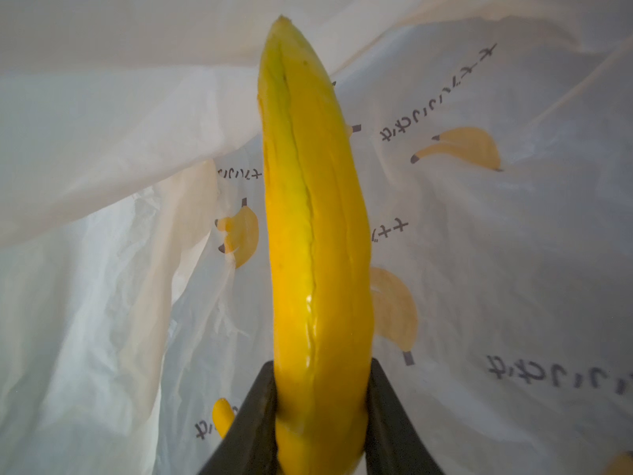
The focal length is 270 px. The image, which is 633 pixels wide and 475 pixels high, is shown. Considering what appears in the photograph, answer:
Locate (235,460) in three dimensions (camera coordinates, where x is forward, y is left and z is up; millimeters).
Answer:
(64, 19, -49)

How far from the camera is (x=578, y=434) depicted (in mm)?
119

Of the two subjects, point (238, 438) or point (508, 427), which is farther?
point (508, 427)

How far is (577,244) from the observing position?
13.7cm

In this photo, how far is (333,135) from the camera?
7.8 centimetres

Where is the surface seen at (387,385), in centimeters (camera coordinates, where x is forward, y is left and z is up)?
(8.4, -2.2, -4.3)

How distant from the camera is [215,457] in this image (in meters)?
0.07

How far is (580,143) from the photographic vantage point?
14.8 cm

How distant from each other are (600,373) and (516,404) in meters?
0.04

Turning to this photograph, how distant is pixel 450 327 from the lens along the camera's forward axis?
0.16m

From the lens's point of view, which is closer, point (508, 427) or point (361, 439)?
point (361, 439)

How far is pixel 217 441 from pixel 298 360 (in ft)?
0.64

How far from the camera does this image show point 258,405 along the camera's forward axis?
79mm

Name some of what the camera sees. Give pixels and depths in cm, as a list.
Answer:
- banana (315, 226): 7.3 cm

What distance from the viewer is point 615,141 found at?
0.455 ft

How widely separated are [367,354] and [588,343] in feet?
0.40

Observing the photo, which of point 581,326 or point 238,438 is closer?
point 238,438
